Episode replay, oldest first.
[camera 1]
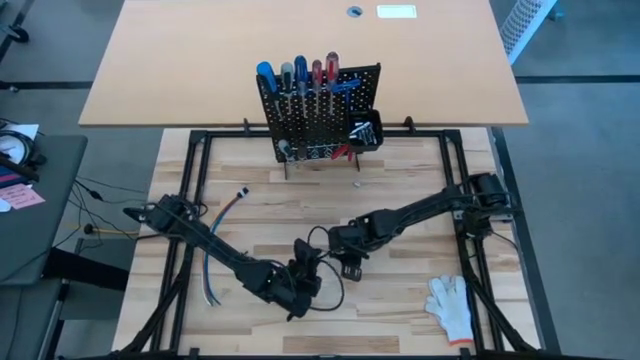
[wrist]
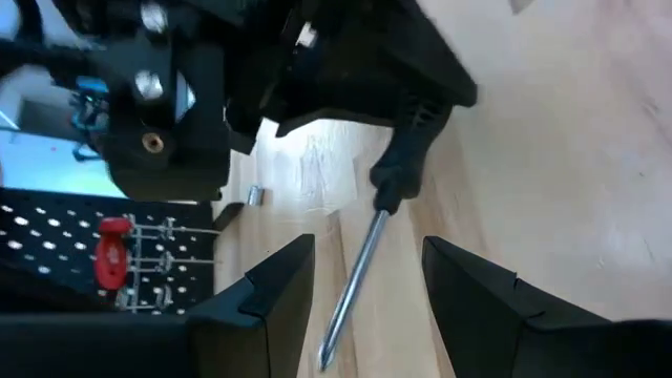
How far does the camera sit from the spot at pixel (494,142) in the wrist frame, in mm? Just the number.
171

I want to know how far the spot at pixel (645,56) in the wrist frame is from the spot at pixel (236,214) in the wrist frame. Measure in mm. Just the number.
442

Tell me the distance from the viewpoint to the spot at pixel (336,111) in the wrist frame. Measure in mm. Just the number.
158

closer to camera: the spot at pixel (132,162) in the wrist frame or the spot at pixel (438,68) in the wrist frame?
spot at pixel (132,162) in the wrist frame

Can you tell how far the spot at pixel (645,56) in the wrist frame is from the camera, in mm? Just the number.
125

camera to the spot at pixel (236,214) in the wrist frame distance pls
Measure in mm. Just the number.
475

